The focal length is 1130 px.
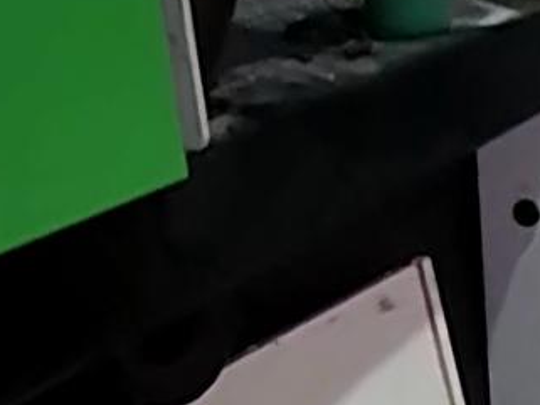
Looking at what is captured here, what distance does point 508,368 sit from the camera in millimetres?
1469

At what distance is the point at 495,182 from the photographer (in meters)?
1.343

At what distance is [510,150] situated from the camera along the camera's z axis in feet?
4.311

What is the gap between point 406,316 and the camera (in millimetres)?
1213

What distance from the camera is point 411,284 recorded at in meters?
1.231

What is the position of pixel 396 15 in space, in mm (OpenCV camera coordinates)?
(119, -176, 1064)

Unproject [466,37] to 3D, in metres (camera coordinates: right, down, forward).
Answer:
(0.190, -0.159, 1.083)

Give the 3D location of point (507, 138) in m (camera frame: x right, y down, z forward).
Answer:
(0.276, -0.075, 1.299)

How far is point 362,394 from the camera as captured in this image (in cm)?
113.7

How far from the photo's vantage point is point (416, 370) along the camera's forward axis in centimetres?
119.6

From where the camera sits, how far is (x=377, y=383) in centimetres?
115.7

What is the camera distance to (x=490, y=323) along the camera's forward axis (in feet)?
4.793
